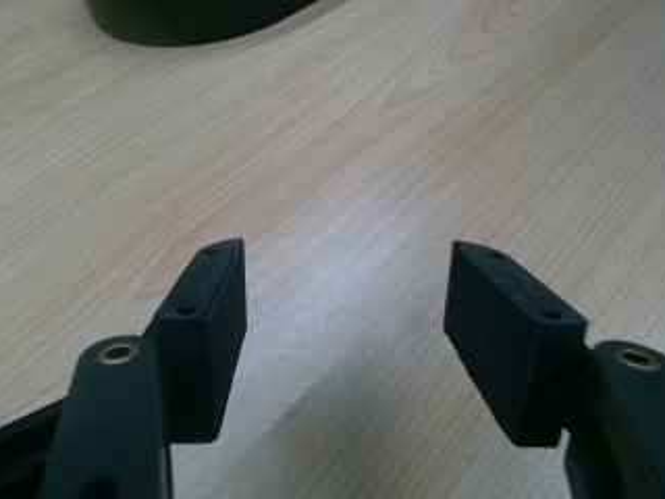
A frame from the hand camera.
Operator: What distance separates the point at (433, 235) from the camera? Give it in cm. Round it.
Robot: 15 centimetres.
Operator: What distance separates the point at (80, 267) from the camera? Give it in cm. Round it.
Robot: 15 centimetres.
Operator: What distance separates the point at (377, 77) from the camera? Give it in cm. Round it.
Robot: 21 centimetres.
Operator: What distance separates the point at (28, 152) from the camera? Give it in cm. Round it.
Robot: 19 centimetres.
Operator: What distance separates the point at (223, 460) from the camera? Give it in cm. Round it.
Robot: 11 centimetres.
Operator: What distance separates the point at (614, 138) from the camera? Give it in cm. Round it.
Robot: 18 centimetres.
